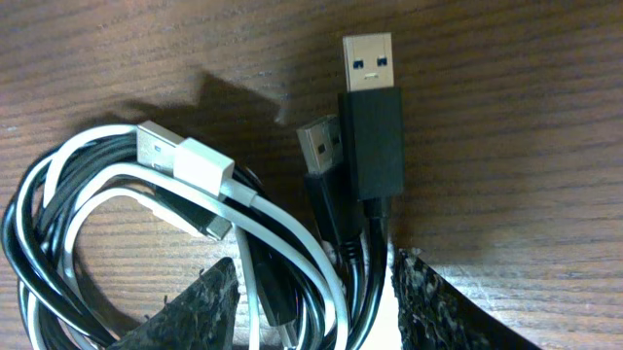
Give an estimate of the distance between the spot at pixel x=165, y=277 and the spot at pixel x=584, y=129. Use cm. About 14.2 cm.
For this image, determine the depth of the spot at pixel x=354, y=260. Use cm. Maybe 8.9 cm.
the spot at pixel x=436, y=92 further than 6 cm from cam Yes.
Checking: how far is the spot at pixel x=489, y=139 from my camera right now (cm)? It's 8.5 cm away.
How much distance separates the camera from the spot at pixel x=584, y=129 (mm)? Looks like 80 mm.
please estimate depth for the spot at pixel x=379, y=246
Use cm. Approximately 8.7 cm.
